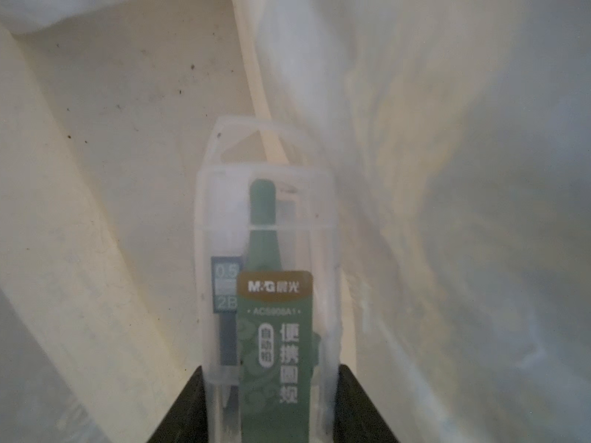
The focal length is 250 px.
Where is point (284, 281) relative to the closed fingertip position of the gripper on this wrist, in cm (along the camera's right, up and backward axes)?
(0.5, 4.2, 3.2)

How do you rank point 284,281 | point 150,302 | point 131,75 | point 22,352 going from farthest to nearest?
point 150,302
point 131,75
point 22,352
point 284,281

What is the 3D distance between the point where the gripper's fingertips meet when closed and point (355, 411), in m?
0.039

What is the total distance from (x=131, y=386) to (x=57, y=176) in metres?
0.116

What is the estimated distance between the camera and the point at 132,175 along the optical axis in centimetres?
14.3

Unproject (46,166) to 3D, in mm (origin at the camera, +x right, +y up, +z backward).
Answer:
(-126, 26, -116)

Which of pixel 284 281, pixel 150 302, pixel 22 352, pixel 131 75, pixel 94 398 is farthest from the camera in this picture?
pixel 150 302

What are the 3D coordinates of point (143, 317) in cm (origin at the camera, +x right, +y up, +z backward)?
(-10.0, -5.9, -15.2)

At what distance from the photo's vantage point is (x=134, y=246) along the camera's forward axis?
0.149 m

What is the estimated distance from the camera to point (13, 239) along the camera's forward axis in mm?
96

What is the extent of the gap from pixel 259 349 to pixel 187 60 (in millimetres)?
152

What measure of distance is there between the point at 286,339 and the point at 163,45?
15.9cm

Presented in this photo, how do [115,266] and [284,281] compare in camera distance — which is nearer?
[284,281]

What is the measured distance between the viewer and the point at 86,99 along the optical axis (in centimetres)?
13.0

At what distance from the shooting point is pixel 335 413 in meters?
0.073

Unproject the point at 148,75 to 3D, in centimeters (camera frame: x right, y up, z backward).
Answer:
(-8.4, 7.7, -13.8)

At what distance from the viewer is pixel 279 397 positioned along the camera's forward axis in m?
0.061

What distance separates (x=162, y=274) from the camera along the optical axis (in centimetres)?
15.7

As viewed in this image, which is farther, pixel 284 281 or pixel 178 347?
pixel 178 347

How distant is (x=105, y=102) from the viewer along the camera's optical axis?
13.4 centimetres

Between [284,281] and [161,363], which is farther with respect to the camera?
[161,363]

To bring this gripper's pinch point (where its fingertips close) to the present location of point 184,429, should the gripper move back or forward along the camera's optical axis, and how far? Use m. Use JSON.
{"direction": "back", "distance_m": 0.037}

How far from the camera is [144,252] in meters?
0.152

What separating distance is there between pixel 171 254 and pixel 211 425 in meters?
0.113

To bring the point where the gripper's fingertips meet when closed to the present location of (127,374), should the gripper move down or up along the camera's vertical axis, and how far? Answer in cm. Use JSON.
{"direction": "down", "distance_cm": 2.7}
